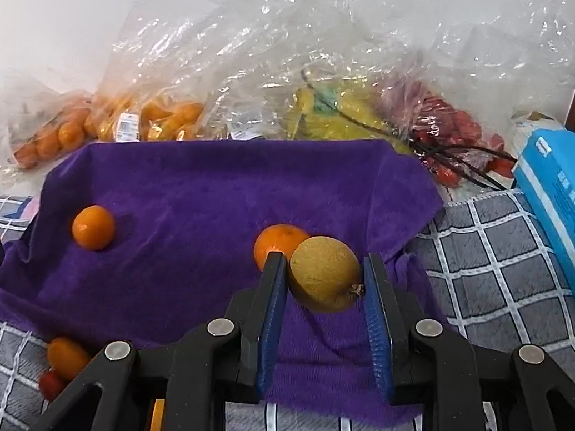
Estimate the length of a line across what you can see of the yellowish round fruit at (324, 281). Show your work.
Physical size ~ 2.7 cm
Endpoints: (323, 236), (326, 313)
Apparent size = sqrt((326 - 323)**2 + (313 - 236)**2) = 77 px
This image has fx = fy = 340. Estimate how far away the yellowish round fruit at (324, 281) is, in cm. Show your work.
Distance from the camera = focal length * physical size / apparent size = 340 * 2.7 / 77 = 11.9 cm
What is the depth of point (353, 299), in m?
0.112
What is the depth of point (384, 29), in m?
0.246
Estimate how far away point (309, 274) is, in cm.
10.9
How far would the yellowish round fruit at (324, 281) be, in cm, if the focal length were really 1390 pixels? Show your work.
Distance from the camera = focal length * physical size / apparent size = 1390 * 2.7 / 77 = 48.7 cm
